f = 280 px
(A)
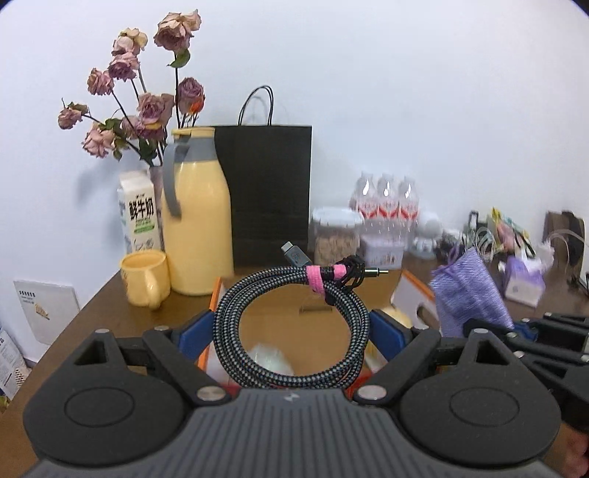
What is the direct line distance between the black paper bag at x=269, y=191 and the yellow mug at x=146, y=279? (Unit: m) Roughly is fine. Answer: Around 0.32 metres.
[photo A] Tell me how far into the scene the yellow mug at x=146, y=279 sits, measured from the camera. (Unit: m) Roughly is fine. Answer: Around 0.42 metres.
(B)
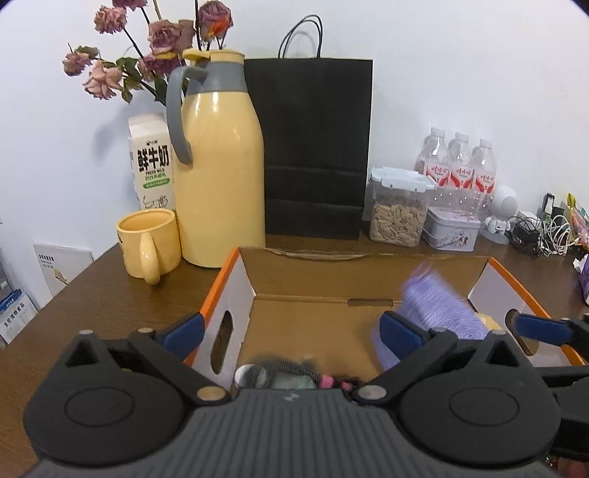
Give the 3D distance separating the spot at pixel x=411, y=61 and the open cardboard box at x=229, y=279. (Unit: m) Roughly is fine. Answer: roughly 0.55 metres
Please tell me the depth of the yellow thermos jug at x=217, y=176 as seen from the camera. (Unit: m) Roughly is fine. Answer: Maybe 0.34 metres.
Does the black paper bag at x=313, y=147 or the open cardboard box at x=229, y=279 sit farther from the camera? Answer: The black paper bag lies farther out.
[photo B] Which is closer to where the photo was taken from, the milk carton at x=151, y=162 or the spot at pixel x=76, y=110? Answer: The nearer one is the milk carton at x=151, y=162.
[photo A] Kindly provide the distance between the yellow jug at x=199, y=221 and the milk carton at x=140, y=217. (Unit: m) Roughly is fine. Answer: Around 0.18 metres.
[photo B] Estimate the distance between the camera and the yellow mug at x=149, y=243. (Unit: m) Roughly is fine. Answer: Its depth is about 0.32 metres.
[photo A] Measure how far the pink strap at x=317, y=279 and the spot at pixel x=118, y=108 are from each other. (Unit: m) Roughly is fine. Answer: Somewhere around 0.77 metres.
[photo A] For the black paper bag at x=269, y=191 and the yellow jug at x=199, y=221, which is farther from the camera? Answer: It would be the black paper bag.
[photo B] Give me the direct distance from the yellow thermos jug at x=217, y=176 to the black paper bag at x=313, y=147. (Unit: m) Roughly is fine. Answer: 0.19 metres or so.
